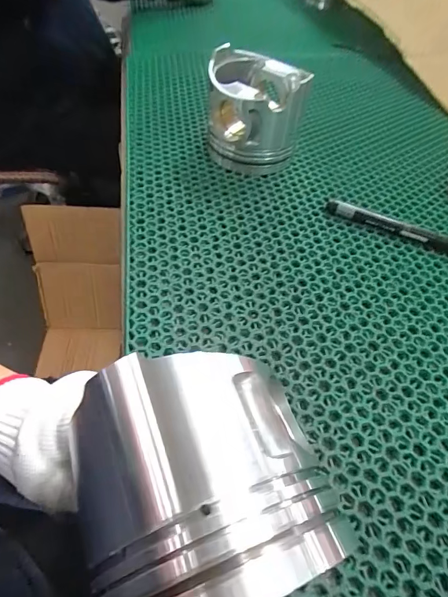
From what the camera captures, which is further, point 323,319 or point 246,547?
point 323,319

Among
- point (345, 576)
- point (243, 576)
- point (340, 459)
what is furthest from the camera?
point (340, 459)

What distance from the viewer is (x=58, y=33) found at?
67.2 centimetres

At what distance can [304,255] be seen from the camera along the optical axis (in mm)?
356

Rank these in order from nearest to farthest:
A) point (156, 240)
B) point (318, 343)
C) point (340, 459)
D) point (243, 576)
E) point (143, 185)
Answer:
point (243, 576) → point (340, 459) → point (318, 343) → point (156, 240) → point (143, 185)

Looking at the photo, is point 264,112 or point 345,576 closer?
point 345,576

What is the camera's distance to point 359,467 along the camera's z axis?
0.808ft

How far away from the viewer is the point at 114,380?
0.17m

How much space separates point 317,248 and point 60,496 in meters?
0.29

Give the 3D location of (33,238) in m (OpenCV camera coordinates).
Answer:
(-0.464, -0.147, 0.896)

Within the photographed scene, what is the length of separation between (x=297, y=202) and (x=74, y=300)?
0.78 m

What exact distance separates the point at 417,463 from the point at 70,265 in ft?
2.93

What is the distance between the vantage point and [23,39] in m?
0.71

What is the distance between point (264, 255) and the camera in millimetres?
354

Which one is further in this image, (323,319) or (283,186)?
(283,186)

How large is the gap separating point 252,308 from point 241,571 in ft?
0.71

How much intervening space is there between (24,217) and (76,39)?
1.277ft

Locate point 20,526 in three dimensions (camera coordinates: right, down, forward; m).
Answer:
(-0.188, 0.210, 0.340)

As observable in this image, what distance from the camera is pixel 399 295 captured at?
336 mm

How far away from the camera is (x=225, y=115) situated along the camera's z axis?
1.282ft

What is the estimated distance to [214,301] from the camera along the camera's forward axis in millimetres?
319

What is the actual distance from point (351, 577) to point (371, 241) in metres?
0.28

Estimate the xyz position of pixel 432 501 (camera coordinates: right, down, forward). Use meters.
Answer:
(0.133, 0.130, 0.236)
